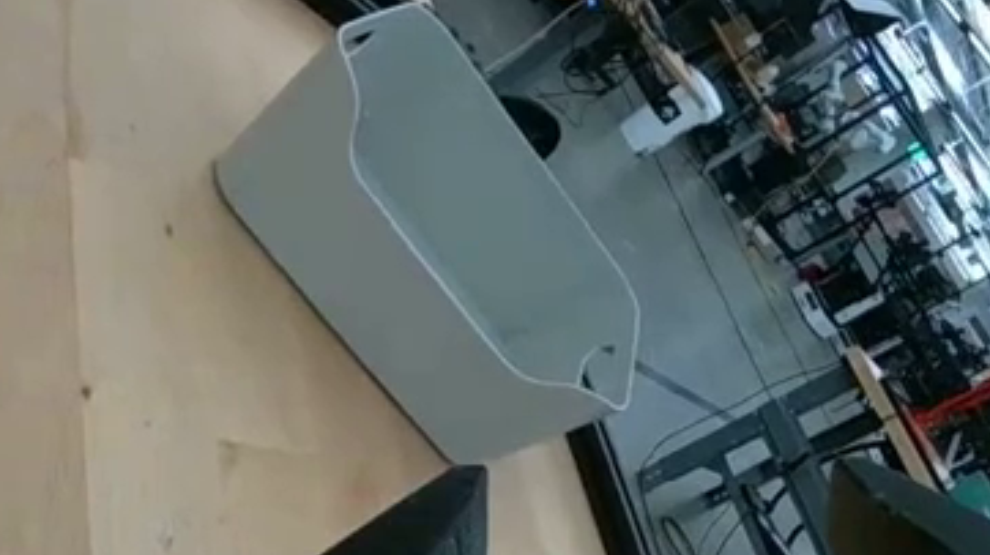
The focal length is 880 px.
[INFO] distance camera to the light grey bin at [397, 239]: 346 mm
[INFO] the light grey bin at [397, 239]_width: 181 mm
